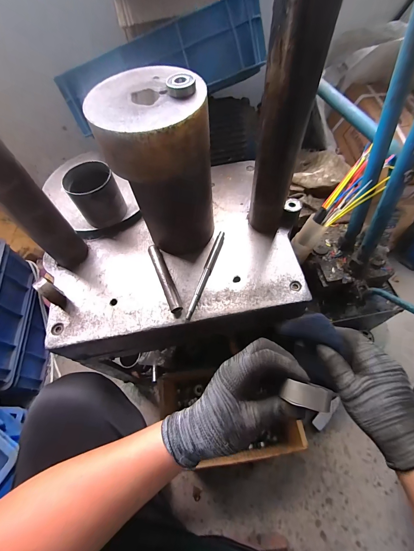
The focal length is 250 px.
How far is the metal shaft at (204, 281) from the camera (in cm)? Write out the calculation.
Edges: (223, 231), (186, 320)
Real size: about 17.8 cm
Apparent size = sqrt((223 - 186)^2 + (320 - 231)^2) = 96 px
Distance from the camera = focal length * real size / apparent size = 250 * 17.8 / 96 = 46.4 cm
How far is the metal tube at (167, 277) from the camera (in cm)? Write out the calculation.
Edges: (152, 244), (179, 316)
Real size: about 14.1 cm
Apparent size = sqrt((179 - 152)^2 + (316 - 244)^2) = 77 px
Distance from the camera = focal length * real size / apparent size = 250 * 14.1 / 77 = 45.8 cm
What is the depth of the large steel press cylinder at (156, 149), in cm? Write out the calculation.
Edges: (154, 65), (165, 252)
Real size: about 30.5 cm
Apparent size = sqrt((165 - 154)^2 + (252 - 65)^2) = 187 px
Distance from the camera = focal length * real size / apparent size = 250 * 30.5 / 187 = 40.8 cm
